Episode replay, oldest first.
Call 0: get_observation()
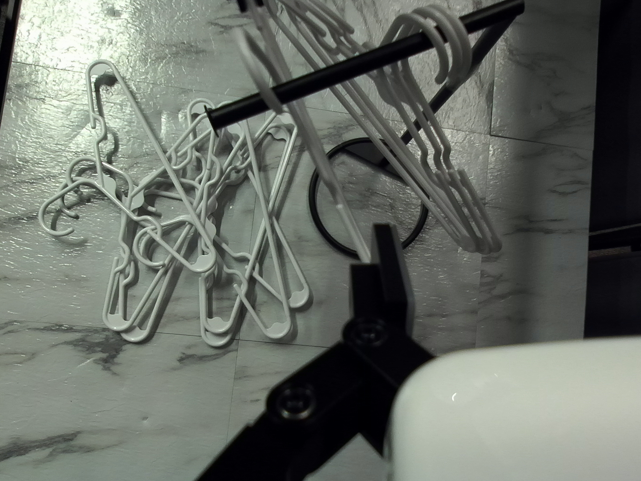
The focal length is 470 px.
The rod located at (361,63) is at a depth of 27.4 cm.
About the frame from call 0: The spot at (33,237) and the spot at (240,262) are 24.3 cm apart.
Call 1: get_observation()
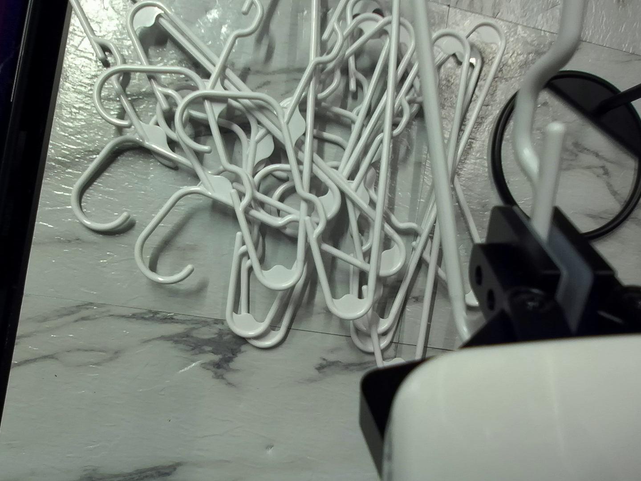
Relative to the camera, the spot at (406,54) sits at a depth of 41.4 cm.
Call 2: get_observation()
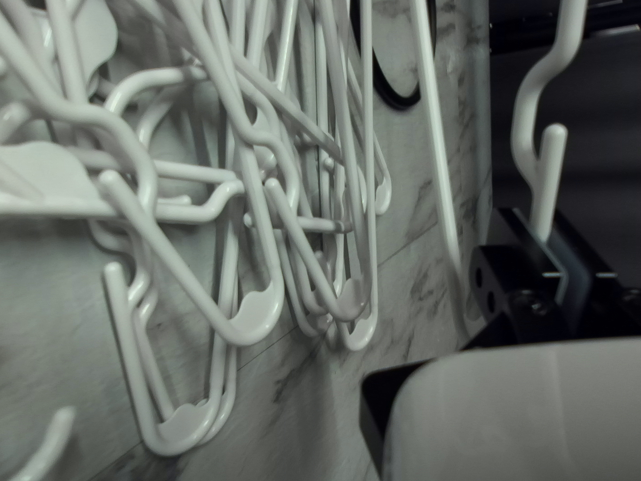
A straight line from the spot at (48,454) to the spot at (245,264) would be 11.1 cm long.
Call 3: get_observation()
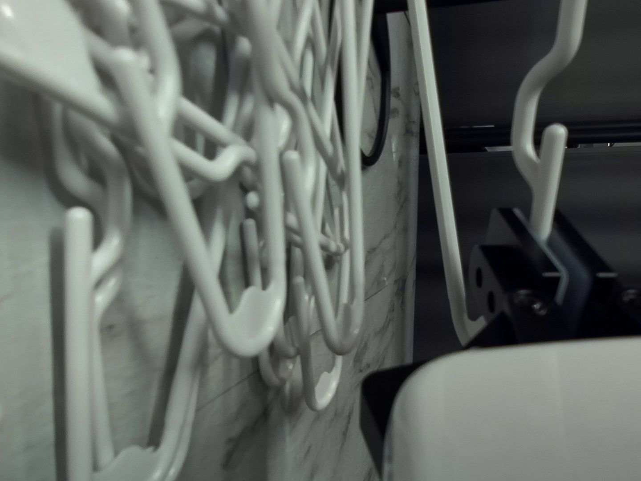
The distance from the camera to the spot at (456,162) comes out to 77.8 cm.
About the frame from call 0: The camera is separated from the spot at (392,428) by 7.5 cm.
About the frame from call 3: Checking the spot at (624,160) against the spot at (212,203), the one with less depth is the spot at (212,203).
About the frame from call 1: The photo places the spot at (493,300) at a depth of 13.0 cm.
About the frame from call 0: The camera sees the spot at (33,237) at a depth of 56.7 cm.
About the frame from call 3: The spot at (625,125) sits 70.4 cm from the camera.
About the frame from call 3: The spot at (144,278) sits 14.6 cm from the camera.
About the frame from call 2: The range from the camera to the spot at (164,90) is 17.6 cm.
